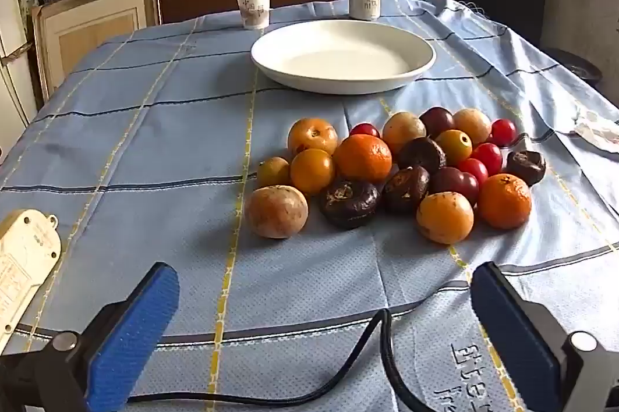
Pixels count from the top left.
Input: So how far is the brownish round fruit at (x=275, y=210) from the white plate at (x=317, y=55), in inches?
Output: 14.1 inches.
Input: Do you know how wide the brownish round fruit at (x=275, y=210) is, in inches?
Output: 1.7 inches.
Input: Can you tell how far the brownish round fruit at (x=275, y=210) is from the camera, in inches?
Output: 9.4 inches.
